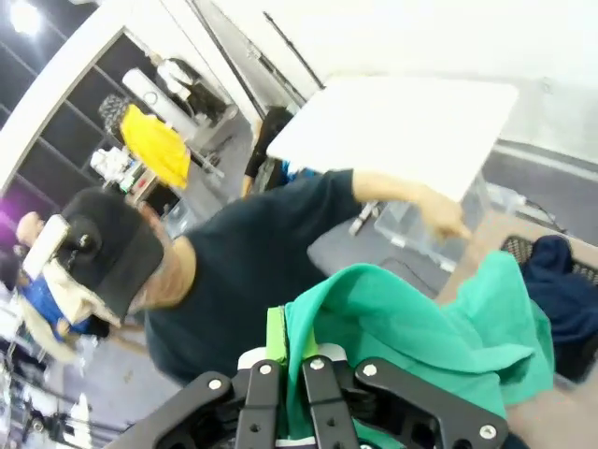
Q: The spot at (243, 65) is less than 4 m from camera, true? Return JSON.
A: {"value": true}
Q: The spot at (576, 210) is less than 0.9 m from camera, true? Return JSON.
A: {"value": false}
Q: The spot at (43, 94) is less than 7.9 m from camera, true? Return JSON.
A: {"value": true}
